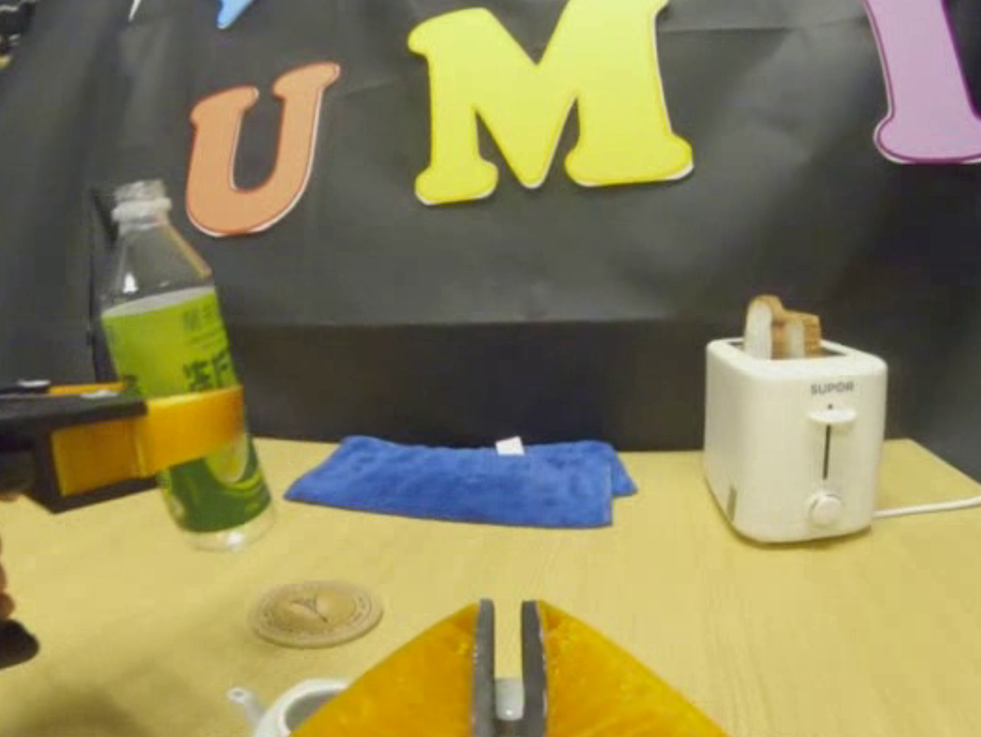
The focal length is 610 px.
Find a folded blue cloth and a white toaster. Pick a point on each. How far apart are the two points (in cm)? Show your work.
Folded blue cloth: at (461, 482), depth ~ 65.5 cm
White toaster: at (793, 435), depth ~ 42.8 cm
Difference across the image ~ 27.5 cm
Depth difference = 65.5 - 42.8 = 22.7 cm
Total distance = sqrt(difference across the image**2 + depth difference**2) = sqrt(27.5**2 + 22.7**2) = 35.7 cm
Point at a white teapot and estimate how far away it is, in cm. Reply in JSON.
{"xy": [275, 709], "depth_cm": 20.4}
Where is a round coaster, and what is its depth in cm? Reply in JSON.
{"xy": [316, 612], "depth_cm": 39.5}
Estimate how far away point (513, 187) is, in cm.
73.9
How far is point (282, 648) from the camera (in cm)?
35.0
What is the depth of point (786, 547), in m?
0.450
